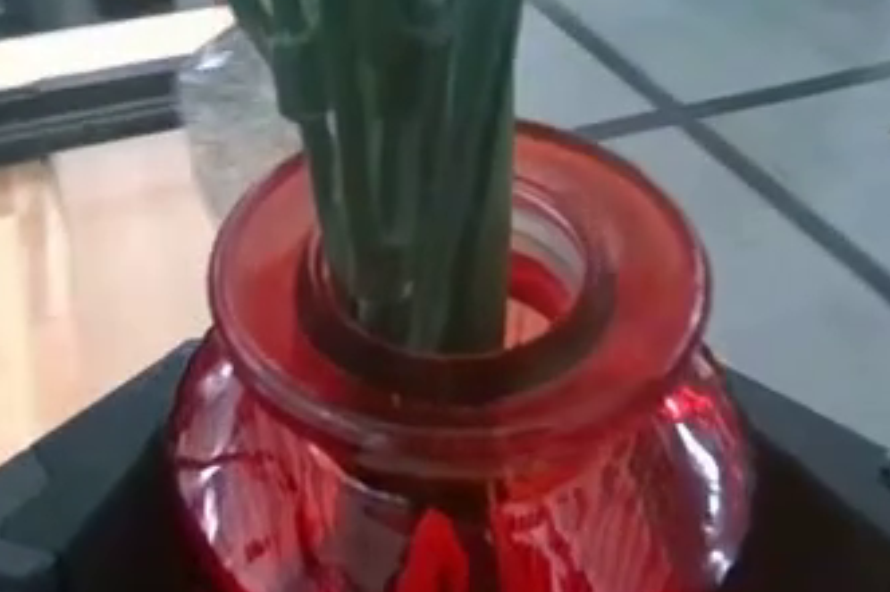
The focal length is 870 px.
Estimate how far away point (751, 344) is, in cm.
161.8
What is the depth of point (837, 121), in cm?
213.9
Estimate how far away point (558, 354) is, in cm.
7.3
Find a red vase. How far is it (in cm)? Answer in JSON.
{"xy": [462, 515], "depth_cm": 7.2}
